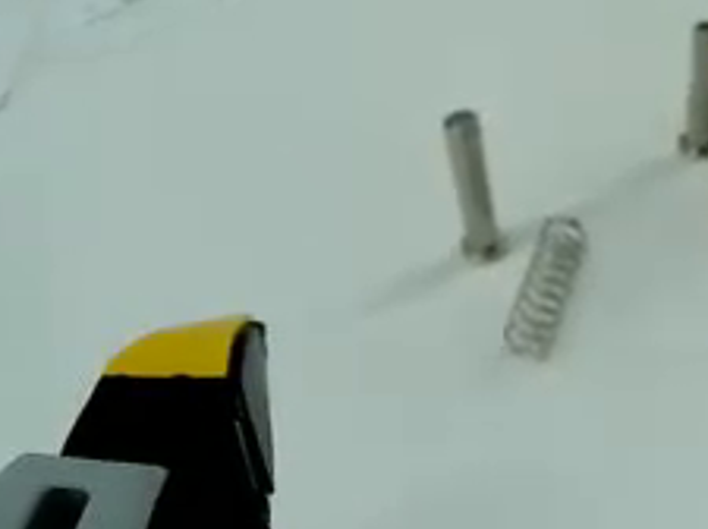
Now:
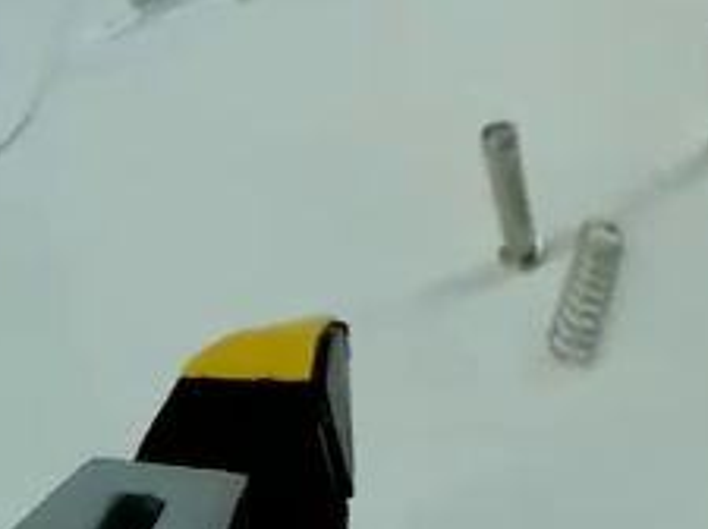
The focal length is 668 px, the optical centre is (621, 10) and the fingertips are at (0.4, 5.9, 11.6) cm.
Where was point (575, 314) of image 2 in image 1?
[533, 309]
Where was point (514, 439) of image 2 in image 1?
[466, 432]
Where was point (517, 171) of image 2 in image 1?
[480, 162]
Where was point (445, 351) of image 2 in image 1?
[400, 343]
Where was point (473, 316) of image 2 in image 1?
[430, 308]
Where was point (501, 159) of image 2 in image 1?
[464, 148]
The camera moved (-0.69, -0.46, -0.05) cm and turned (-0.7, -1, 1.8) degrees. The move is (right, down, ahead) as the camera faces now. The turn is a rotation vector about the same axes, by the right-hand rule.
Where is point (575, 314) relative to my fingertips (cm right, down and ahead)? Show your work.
Same point in image 1: (533, 309)
Lens distortion: too large to triangulate
Estimated depth ≈ 20.1 cm
Right of the camera ≈ -1.5 cm
Down from the camera ≈ 9.9 cm
Offset = (right, down, depth) - fingertips = (-1.5, 9.9, 20.1) - (0.4, 5.9, 11.6) = (-1.9, 4.0, 8.5) cm
If I closed now, would that point be between the fingertips? no
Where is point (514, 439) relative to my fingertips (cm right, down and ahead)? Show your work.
Same point in image 1: (466, 432)
Lens distortion: too large to triangulate
Estimated depth ≈ 16.2 cm
Right of the camera ≈ -3.1 cm
Down from the camera ≈ 12.4 cm
Offset = (right, down, depth) - fingertips = (-3.1, 12.4, 16.2) - (0.4, 5.9, 11.6) = (-3.5, 6.5, 4.6) cm
If I closed now, would that point be between the fingertips? no
